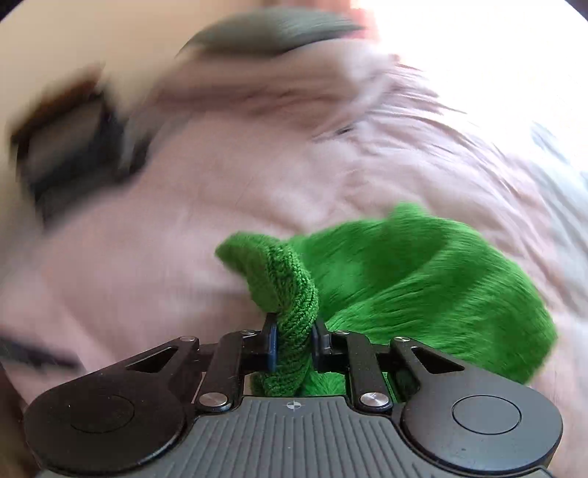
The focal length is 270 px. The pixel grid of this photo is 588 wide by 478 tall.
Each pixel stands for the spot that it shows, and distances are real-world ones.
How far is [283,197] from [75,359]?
1.203 feet

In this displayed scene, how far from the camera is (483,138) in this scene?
0.463 metres

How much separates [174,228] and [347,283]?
0.890 feet

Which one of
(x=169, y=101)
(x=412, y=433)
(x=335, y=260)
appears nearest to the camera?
(x=412, y=433)

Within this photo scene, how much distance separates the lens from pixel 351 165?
1.422ft

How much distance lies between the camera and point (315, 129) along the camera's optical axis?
53.7 centimetres

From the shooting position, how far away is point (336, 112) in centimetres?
55.4

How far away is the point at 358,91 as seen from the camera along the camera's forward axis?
617mm

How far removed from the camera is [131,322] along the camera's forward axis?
0.268 meters

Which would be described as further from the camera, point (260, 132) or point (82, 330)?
point (260, 132)

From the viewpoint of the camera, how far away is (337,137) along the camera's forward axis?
1.686ft

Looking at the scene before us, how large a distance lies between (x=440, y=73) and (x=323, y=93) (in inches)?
29.01

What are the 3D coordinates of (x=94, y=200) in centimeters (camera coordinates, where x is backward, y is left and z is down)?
(-50.4, 46.2, -12.8)

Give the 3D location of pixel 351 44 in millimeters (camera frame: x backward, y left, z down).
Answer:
(-579, -160, -582)

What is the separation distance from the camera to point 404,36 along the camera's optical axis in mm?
1019

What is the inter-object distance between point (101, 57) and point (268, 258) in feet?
4.247

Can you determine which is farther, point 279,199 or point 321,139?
point 321,139

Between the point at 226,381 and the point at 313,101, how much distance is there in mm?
580

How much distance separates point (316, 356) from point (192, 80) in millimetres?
848

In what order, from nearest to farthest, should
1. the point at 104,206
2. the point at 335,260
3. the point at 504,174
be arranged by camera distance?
the point at 335,260
the point at 504,174
the point at 104,206

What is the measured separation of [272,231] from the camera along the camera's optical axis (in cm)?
36.8

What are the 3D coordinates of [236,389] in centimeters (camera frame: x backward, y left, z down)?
(-6.3, 1.5, 3.4)

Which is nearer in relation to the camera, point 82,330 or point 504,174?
point 82,330
